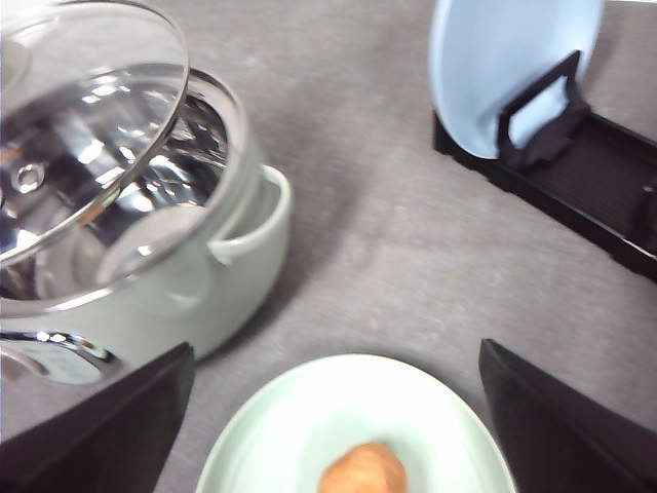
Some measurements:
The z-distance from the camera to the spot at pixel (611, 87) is 48cm.
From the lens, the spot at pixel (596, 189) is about 40cm away.
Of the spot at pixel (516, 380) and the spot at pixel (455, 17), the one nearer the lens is the spot at pixel (516, 380).
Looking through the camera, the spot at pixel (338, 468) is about 27cm away.
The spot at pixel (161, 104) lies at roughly 39cm from the camera.
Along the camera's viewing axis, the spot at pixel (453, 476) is 30cm out.
